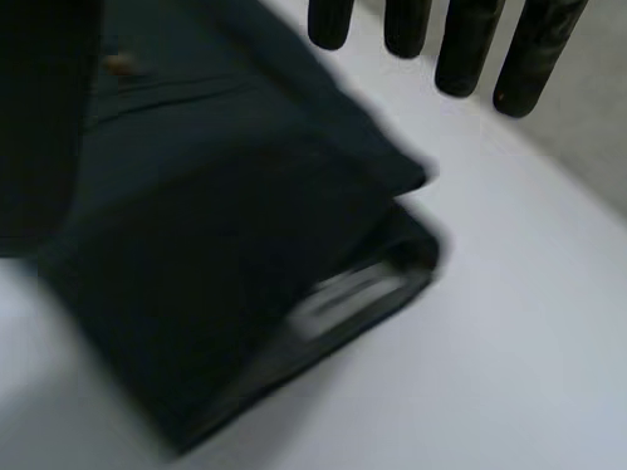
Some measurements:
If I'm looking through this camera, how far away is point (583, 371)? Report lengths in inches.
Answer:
12.4
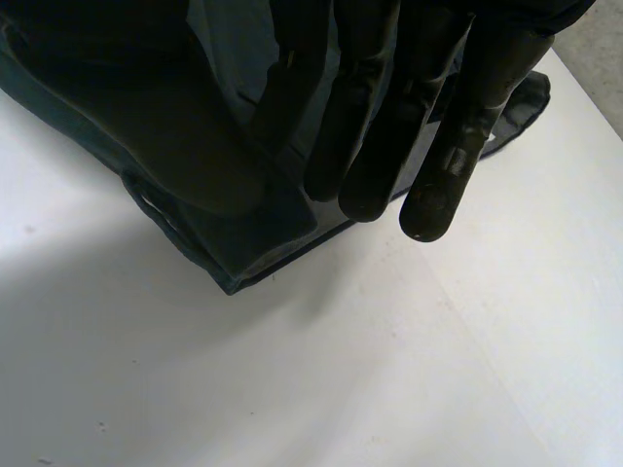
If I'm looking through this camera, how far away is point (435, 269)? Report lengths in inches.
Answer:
9.5
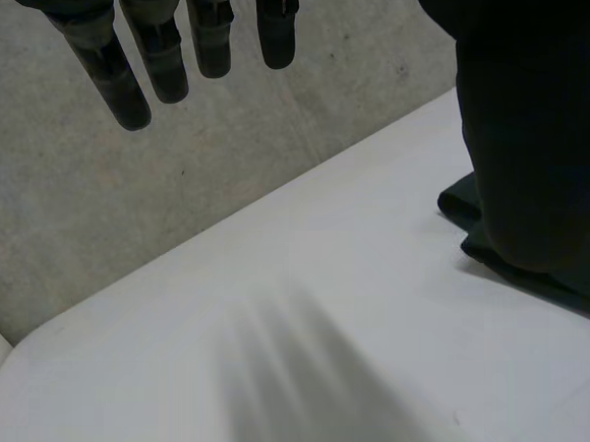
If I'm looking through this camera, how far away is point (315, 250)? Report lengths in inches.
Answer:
16.5
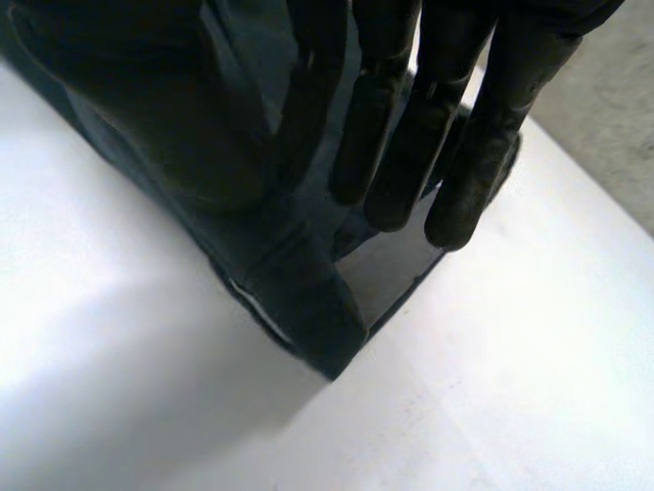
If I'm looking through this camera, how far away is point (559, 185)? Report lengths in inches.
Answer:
20.2
